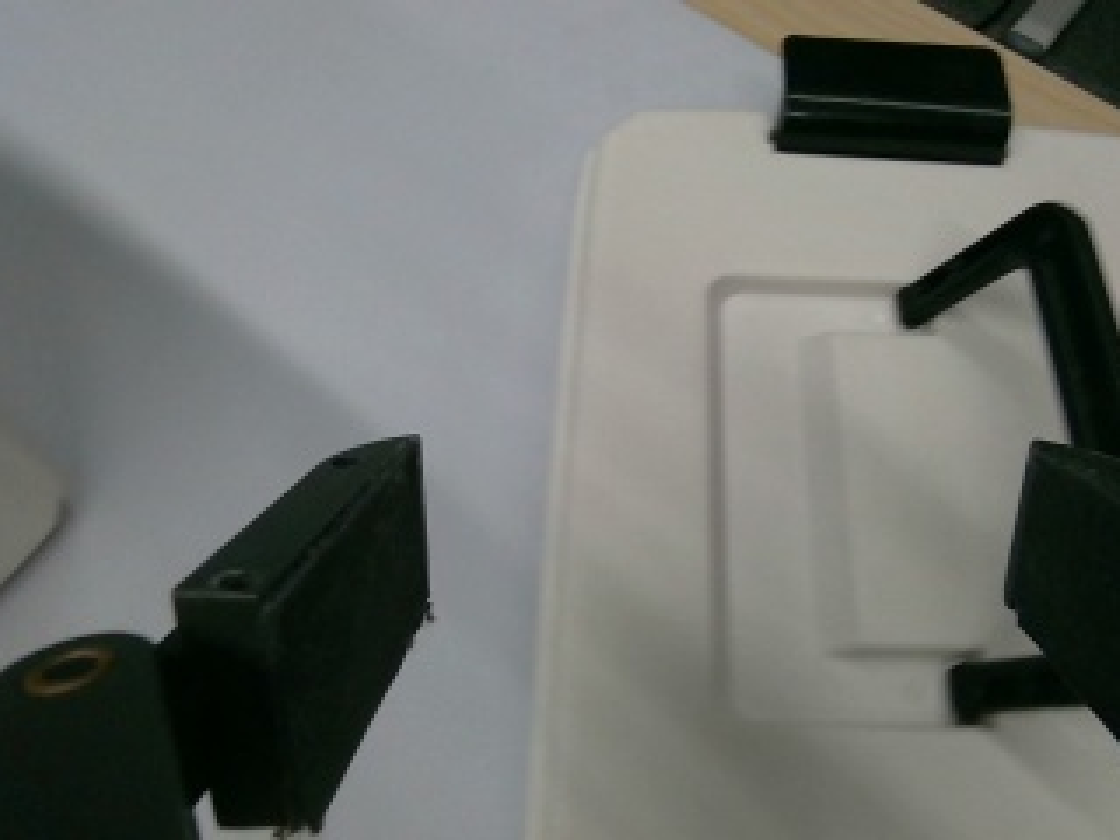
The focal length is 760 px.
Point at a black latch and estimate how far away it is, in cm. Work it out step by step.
Location: (894, 96)
Edge pixels: (781, 93), (1008, 107)
Apparent size = √((1008 − 781)² + (107 − 93)²) = 227 px
True size ≈ 6.6 cm
Distance from the camera = focal length × true size / apparent size = 760 × 6.6 / 227 = 22.1 cm
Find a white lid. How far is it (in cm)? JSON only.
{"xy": [880, 474], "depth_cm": 19.6}
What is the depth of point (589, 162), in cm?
22.3
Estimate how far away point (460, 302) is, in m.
0.225
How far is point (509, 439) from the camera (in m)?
0.210
